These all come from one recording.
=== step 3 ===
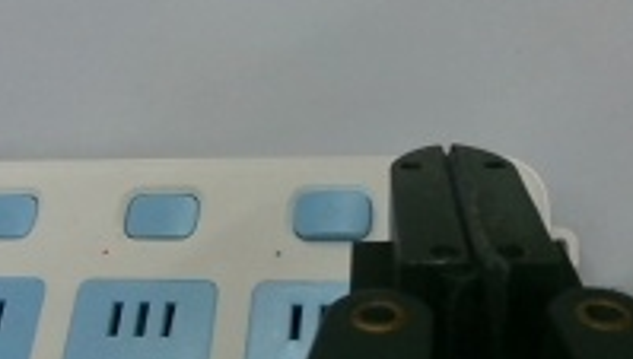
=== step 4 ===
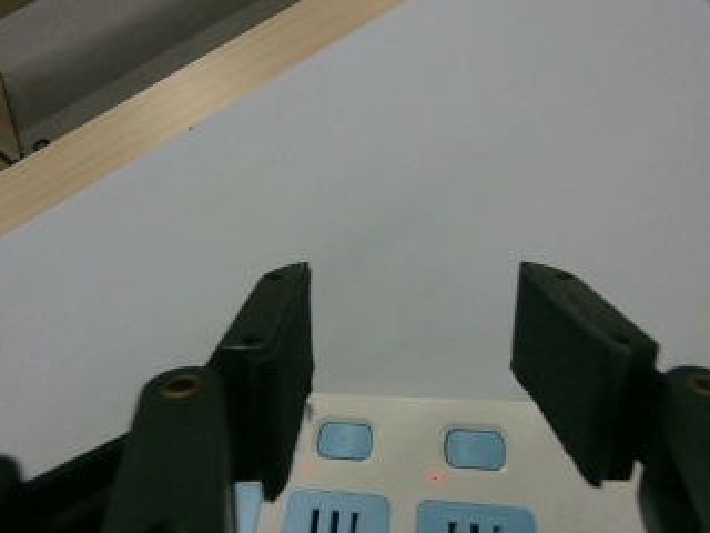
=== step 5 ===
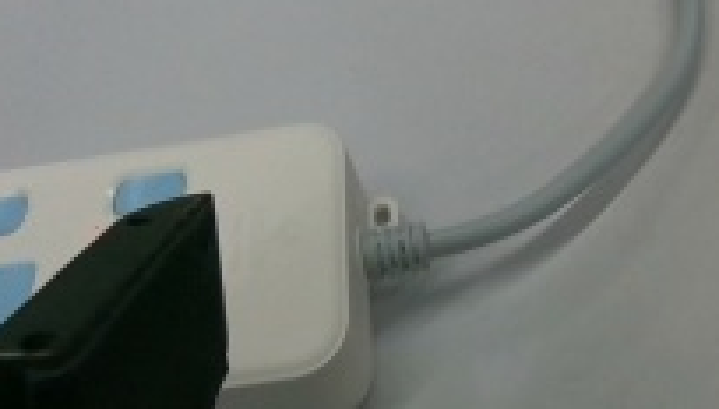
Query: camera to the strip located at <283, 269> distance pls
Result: Approx. 17.8 centimeters.
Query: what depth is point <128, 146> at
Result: Approx. 25.5 centimeters.
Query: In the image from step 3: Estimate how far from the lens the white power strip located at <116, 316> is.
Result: Approx. 16.5 centimeters.
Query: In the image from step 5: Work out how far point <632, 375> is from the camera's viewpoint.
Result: Approx. 17.5 centimeters.
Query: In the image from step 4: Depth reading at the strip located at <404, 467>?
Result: Approx. 15.1 centimeters.
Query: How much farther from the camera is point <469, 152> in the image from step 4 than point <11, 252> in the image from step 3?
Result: 6.9 centimeters.
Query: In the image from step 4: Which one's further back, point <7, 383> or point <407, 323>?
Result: Point <7, 383>.
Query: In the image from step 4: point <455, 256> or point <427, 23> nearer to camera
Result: Point <455, 256>.
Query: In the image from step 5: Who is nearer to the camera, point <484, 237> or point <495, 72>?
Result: Point <484, 237>.
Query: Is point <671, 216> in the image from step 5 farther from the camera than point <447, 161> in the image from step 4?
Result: No.
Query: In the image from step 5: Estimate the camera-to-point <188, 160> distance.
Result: Approx. 20.4 centimeters.
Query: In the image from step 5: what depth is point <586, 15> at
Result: Approx. 24.6 centimeters.
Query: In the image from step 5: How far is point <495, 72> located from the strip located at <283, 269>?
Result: Approx. 10.4 centimeters.
